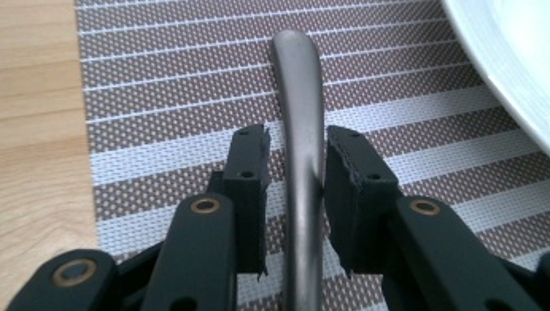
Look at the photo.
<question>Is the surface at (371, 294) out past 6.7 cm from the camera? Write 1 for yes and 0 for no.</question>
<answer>1</answer>
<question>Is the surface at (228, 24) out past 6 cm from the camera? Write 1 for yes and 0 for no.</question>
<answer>1</answer>
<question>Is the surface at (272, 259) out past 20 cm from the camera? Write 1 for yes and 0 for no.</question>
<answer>0</answer>
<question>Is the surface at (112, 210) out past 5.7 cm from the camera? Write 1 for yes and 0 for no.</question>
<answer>1</answer>
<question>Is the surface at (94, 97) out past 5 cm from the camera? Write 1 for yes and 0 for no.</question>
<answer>1</answer>
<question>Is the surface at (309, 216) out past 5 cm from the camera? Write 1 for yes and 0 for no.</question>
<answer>1</answer>
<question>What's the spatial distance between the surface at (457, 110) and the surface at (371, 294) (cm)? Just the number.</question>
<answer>8.3</answer>
